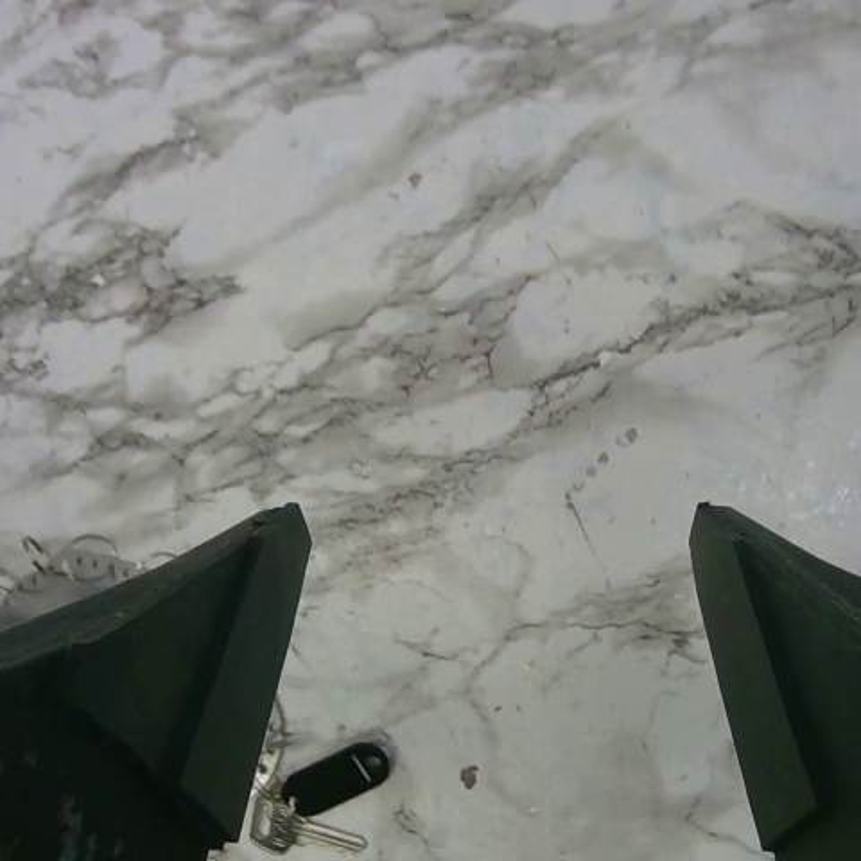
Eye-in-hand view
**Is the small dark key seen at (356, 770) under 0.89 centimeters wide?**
No

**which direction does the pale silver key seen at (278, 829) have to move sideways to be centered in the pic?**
Right

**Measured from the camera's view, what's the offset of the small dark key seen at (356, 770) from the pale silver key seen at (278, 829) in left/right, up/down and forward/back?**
Right: 3.6 centimeters, up: 3.0 centimeters and back: 0.7 centimeters

